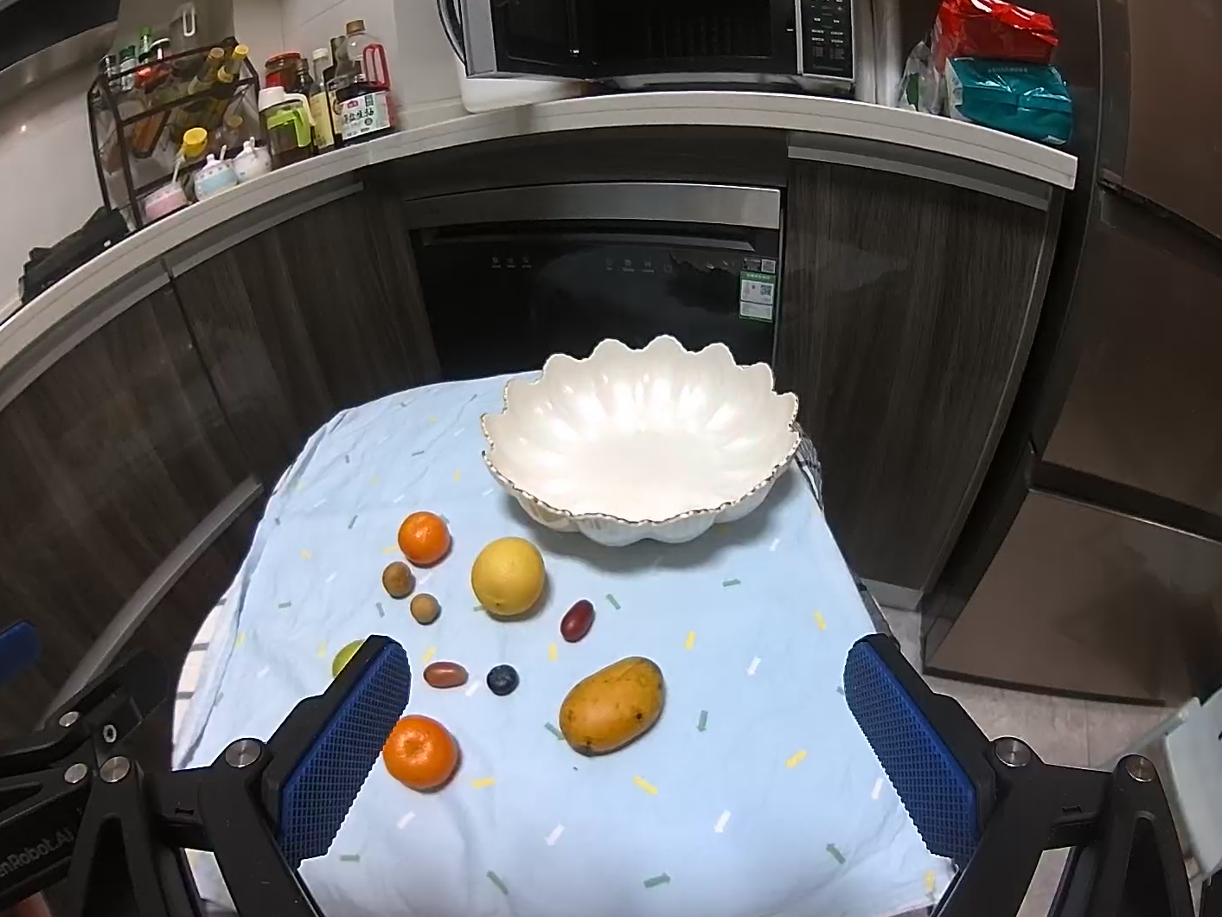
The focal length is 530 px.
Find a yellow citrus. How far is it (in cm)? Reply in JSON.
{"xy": [508, 578], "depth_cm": 36.2}
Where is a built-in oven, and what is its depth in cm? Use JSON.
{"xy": [601, 278], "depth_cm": 69.4}
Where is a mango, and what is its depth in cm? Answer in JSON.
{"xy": [612, 706], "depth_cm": 29.2}
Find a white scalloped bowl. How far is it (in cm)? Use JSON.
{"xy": [644, 429], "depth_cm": 54.8}
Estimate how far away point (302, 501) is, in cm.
49.5
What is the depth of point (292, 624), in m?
0.380
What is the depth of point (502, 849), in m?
0.249
